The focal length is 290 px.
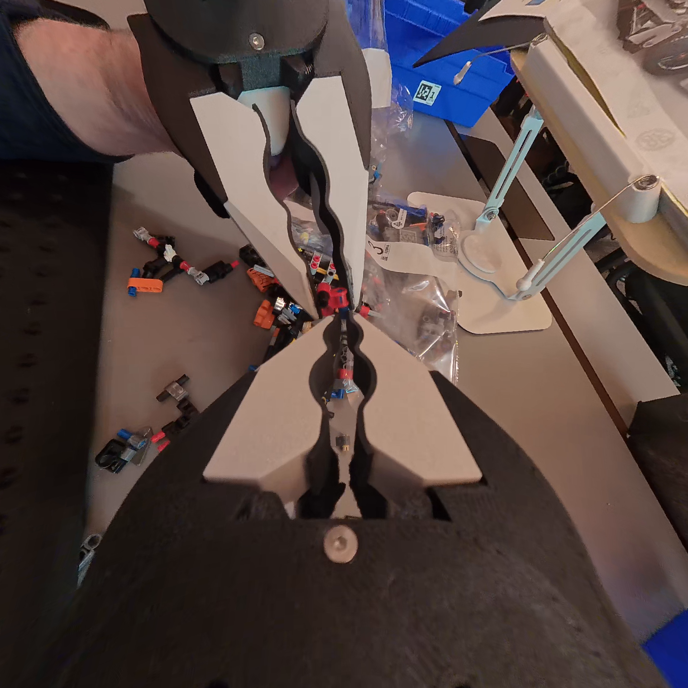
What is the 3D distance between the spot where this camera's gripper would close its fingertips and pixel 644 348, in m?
0.534

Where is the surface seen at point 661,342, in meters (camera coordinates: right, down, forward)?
(1.055, -0.007, 0.960)

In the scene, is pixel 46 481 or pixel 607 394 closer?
pixel 46 481

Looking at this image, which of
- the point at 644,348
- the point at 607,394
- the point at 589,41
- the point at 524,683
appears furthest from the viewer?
the point at 644,348

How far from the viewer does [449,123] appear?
1.808 feet

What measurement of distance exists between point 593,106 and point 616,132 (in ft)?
0.103

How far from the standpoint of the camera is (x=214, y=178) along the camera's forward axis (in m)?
0.121

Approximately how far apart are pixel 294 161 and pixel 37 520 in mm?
229

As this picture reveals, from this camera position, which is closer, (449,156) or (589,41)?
(589,41)

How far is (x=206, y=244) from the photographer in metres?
0.270

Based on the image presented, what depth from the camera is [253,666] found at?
1.48 inches

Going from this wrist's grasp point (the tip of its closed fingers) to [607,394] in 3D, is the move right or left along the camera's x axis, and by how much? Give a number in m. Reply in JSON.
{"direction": "right", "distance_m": 0.331}

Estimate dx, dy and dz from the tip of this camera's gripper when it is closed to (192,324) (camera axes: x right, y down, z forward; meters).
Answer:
(-0.124, -0.001, 0.083)

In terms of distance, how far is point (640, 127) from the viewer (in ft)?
0.674

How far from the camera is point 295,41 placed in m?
0.121

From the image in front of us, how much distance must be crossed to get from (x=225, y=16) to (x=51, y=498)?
0.239m

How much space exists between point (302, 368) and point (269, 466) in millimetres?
35

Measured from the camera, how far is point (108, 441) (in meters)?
0.186

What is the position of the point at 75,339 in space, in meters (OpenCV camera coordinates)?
(-0.176, -0.003, 0.189)

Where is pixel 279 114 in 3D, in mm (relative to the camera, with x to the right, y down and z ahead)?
(-32, -115, 145)

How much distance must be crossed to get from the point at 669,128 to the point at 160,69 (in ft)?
1.012

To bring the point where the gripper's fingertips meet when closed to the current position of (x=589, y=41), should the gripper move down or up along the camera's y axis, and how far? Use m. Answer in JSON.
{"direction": "up", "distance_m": 0.233}

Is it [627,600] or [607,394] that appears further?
[607,394]

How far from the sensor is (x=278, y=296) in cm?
25.6

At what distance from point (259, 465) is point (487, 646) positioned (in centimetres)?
4.9

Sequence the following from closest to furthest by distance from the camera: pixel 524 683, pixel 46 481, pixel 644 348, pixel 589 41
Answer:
pixel 524 683
pixel 46 481
pixel 589 41
pixel 644 348

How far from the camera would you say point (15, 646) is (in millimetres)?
127
